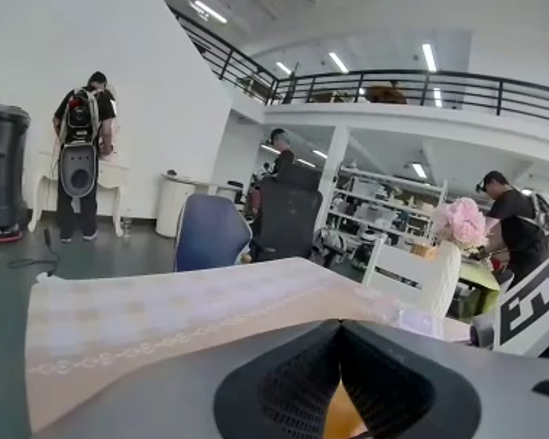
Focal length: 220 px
which one is more distant pixel (175,318) or pixel (377,134)
Tell me briefly. -> That would be pixel (377,134).
Please compare pixel (231,38) and pixel (287,36) and say which is nearer to the camera. Tell me briefly. -> Pixel (287,36) sits closer.
distance camera pixel (325,29)
Tell me briefly. -> Maybe 4.3 m.
Tell me the distance between pixel (175,318) and pixel (491,38). Tell me briefly. -> It's about 5.4 m.
Let me know the depth of pixel (349,245). Tell me briefly. -> Roughly 3.6 m from the viewpoint.
